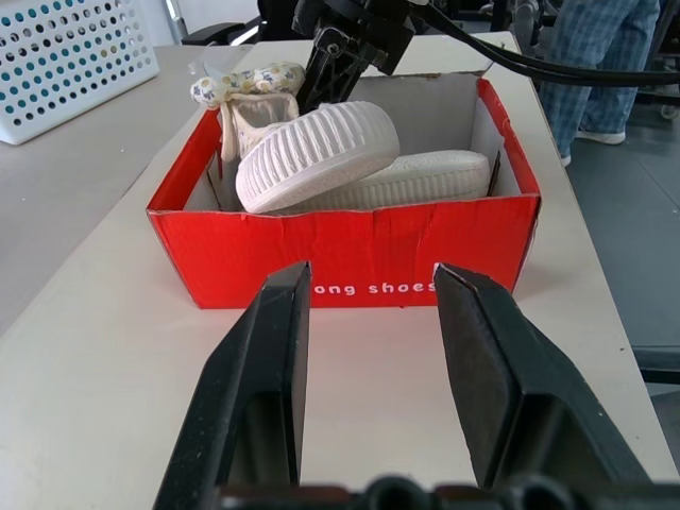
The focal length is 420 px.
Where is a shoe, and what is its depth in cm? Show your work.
Position in the image: (338, 143)
Edge pixels: (236, 183), (391, 122)
Size in the image = √((391 − 236)² + (183 − 122)²) = 167 px
Real size ≈ 7.8 cm
Distance from the camera = focal length × real size / size in the image = 420 × 7.8 / 167 = 19.6 cm
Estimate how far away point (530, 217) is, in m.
0.19
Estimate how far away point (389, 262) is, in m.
0.21
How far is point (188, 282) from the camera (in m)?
0.24
